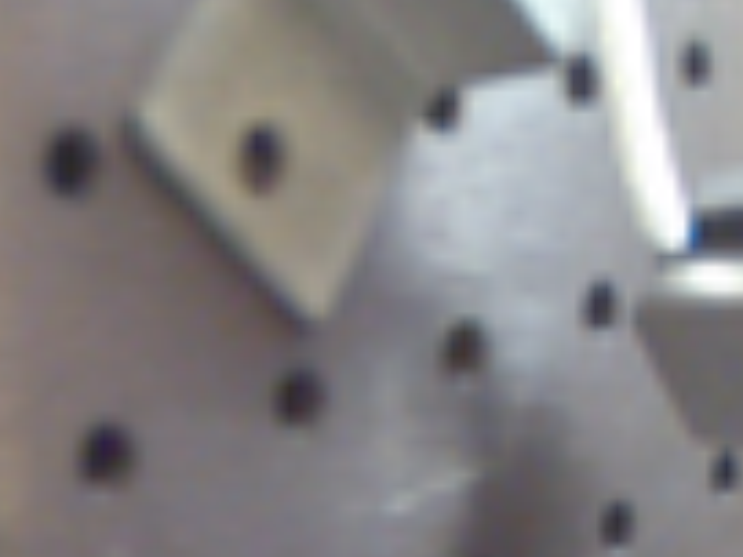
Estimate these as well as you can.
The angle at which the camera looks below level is 58 degrees.
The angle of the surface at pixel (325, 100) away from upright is 89 degrees.
